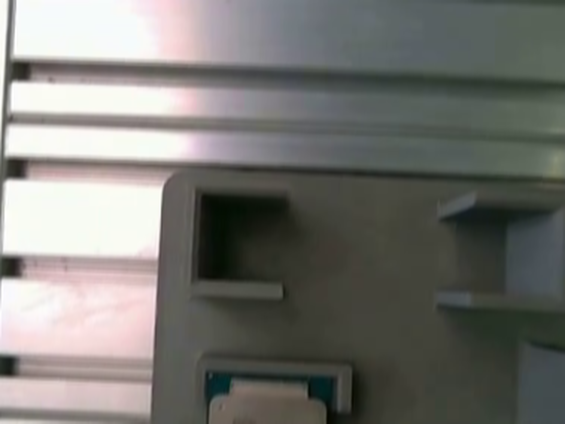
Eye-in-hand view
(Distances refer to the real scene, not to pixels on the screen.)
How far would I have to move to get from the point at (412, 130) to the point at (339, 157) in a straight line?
Approximately 32 millimetres.

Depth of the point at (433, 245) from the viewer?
Looks like 233 millimetres.

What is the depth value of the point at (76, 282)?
I'd say 233 millimetres.

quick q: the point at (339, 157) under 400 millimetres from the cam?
yep

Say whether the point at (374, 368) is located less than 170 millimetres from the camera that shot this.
nope

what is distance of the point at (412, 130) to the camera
The point at (412, 130) sits about 245 millimetres away.

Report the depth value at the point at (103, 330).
About 231 millimetres from the camera.

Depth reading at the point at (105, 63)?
Roughly 243 millimetres.

